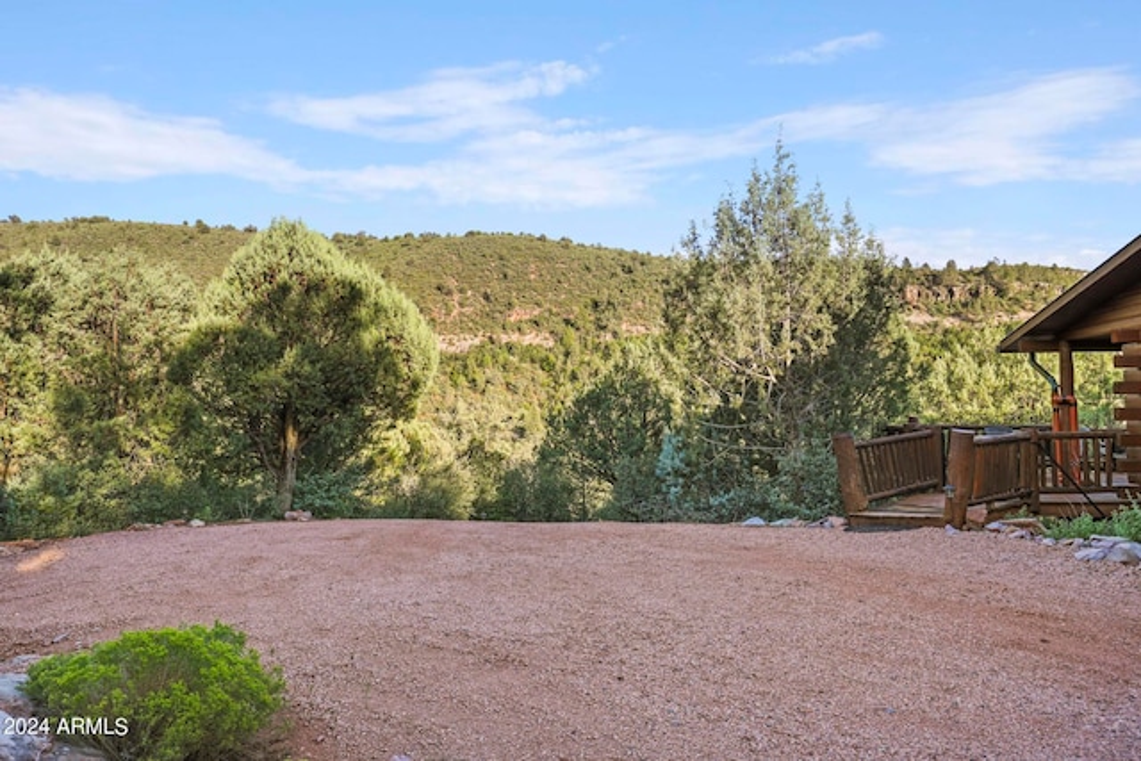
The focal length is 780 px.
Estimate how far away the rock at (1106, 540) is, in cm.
713.9
